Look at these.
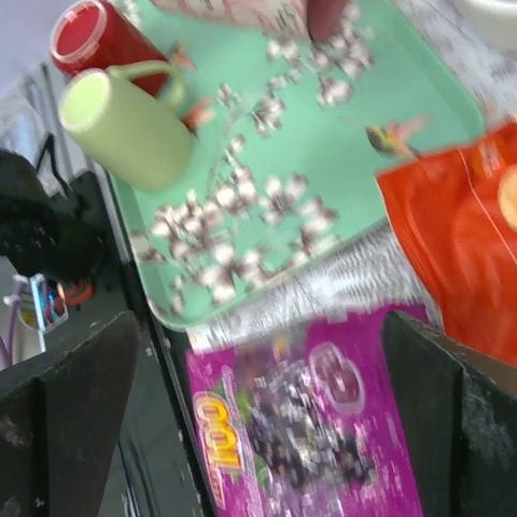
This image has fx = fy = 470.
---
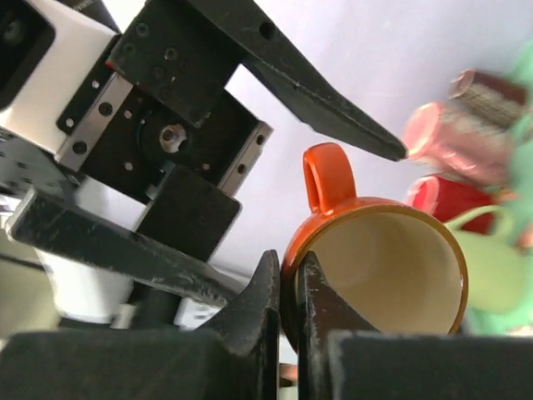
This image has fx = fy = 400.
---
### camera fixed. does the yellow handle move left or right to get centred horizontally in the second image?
left

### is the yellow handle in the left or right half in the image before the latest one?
left

